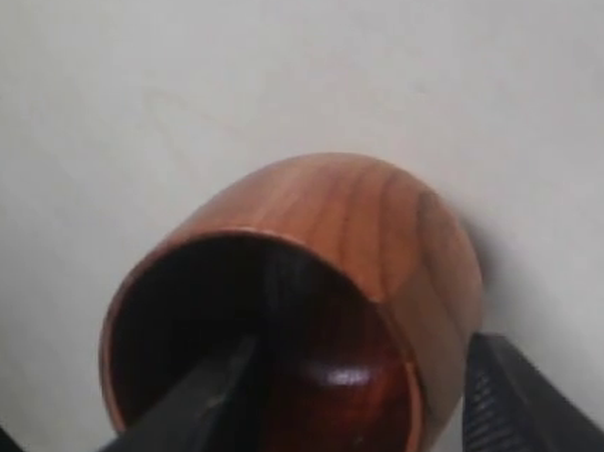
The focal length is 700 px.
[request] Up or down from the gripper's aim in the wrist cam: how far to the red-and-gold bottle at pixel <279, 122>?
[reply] The camera can't see the red-and-gold bottle from here.
[request] Give the pixel coordinates of a wooden cup.
[reply] <350, 242>
